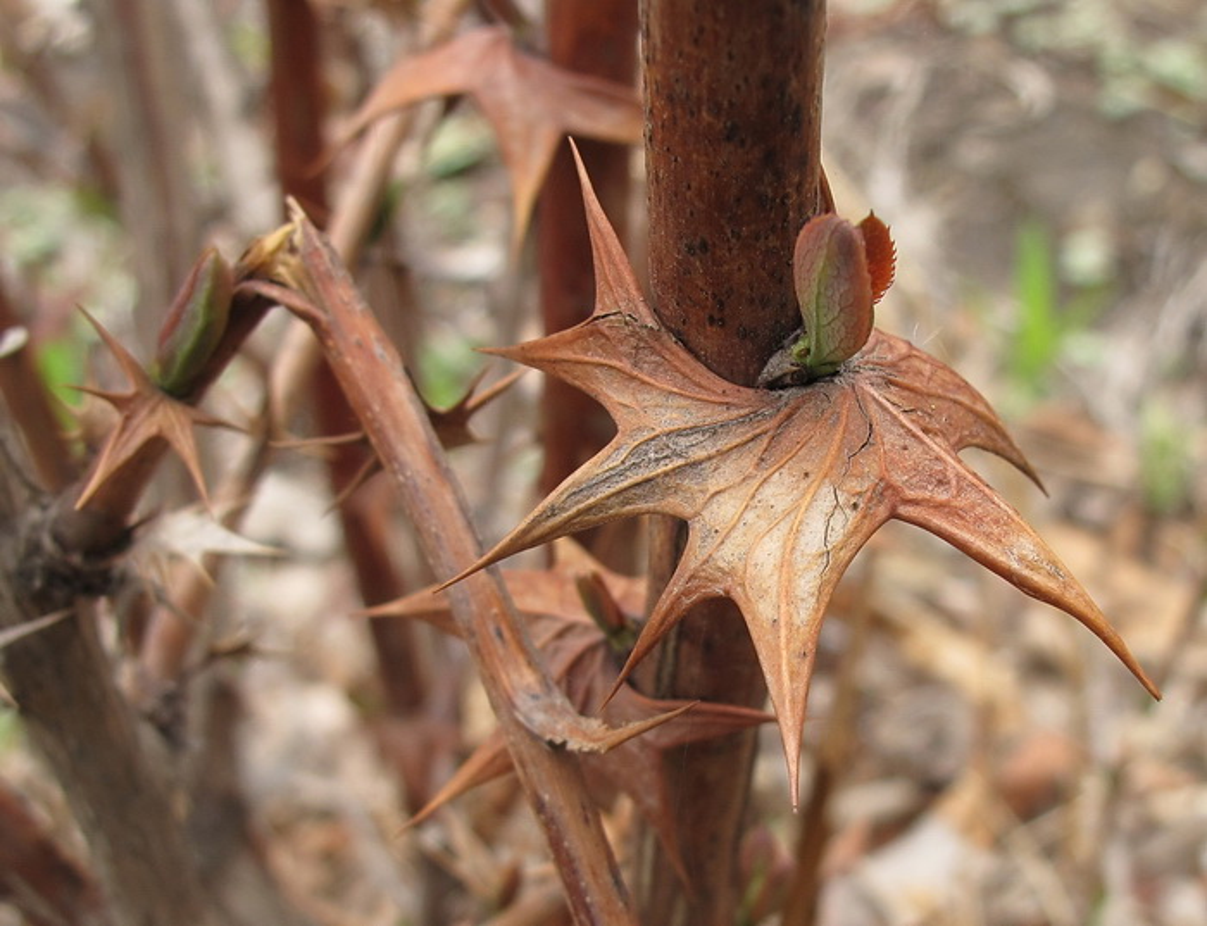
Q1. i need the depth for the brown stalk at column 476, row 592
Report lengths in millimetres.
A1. 54 millimeters

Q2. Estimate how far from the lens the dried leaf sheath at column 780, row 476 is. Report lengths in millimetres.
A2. 49 millimeters

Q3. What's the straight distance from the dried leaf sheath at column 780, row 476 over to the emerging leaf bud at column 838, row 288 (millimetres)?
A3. 5 millimeters

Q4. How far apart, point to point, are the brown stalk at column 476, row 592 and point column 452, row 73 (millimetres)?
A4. 29 millimeters

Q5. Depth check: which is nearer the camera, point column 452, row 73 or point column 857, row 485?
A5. point column 857, row 485

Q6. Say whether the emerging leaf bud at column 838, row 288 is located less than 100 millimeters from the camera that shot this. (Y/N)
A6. Y

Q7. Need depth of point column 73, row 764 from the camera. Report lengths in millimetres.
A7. 66 millimeters

